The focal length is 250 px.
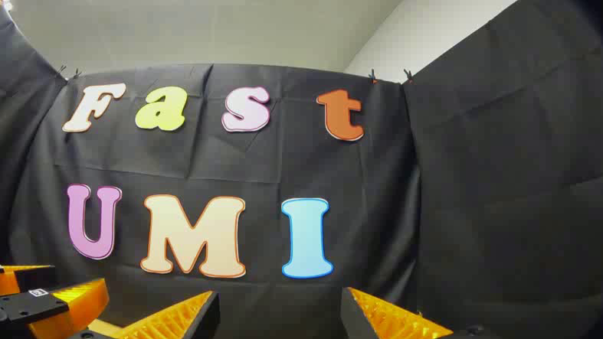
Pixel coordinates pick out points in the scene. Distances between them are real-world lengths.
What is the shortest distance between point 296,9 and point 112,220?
7.095 ft

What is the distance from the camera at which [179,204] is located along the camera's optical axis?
76.3cm

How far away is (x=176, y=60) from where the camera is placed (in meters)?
2.206

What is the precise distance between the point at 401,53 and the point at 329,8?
802 mm

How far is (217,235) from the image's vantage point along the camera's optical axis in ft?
2.469

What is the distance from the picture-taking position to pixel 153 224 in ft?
2.332

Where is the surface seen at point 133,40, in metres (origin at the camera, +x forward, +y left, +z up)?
(1.752, 1.668, 1.554)

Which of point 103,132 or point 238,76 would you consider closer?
point 103,132

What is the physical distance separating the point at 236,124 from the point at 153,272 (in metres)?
0.700

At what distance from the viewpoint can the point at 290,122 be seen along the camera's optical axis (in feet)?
3.179

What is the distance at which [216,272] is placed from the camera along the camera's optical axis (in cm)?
70.3

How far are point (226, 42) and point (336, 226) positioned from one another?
222.8 centimetres

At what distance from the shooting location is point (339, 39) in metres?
2.081

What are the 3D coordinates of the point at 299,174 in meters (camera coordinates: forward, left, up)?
(0.896, 0.008, -0.022)

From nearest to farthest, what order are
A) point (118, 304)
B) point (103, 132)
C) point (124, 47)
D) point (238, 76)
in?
point (118, 304) → point (103, 132) → point (238, 76) → point (124, 47)

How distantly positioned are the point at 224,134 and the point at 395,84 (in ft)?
3.023

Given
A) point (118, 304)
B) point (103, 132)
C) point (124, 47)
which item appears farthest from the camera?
point (124, 47)

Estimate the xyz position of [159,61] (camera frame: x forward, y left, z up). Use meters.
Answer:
(2.163, 1.535, 1.403)

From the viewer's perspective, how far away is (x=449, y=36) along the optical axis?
3.367ft

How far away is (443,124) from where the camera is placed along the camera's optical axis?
2.979 ft

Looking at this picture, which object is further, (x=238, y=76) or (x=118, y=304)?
(x=238, y=76)

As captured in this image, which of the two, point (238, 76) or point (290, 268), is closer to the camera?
point (290, 268)

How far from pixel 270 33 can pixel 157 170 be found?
1915mm
